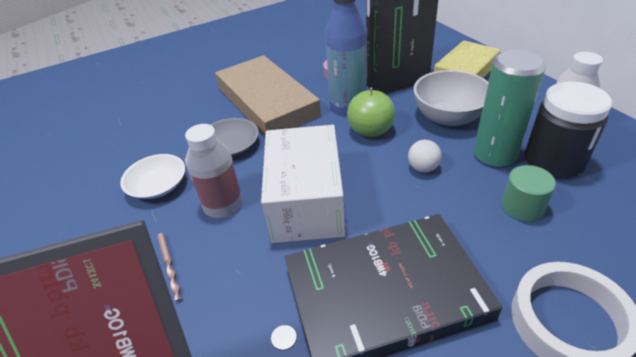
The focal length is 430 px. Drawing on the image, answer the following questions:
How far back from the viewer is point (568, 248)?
443mm

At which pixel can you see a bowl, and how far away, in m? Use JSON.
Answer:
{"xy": [236, 134], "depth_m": 0.624}

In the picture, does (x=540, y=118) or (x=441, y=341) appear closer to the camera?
(x=441, y=341)

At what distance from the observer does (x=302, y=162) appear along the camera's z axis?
0.47m

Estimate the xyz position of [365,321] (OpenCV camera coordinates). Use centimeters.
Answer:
(4.2, 12.4, 37.6)

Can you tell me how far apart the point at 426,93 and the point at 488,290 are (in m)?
0.33

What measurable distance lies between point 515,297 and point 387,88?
0.38m

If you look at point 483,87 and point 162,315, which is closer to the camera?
point 162,315

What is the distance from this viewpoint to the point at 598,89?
0.48 metres

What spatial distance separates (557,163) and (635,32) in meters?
0.37

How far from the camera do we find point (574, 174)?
0.51 metres

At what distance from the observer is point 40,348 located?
0.880 feet

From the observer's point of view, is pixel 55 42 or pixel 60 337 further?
pixel 55 42

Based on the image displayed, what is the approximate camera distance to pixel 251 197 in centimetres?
53.3

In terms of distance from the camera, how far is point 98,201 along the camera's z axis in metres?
0.55

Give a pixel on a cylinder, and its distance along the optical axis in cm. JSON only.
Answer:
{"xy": [528, 193], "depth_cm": 44.6}

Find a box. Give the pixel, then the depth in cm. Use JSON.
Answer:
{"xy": [268, 95], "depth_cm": 64.4}

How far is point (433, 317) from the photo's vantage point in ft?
1.23

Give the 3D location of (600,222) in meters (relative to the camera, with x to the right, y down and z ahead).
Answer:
(0.304, 0.047, 0.465)

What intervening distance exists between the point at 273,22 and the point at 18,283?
76.9 centimetres
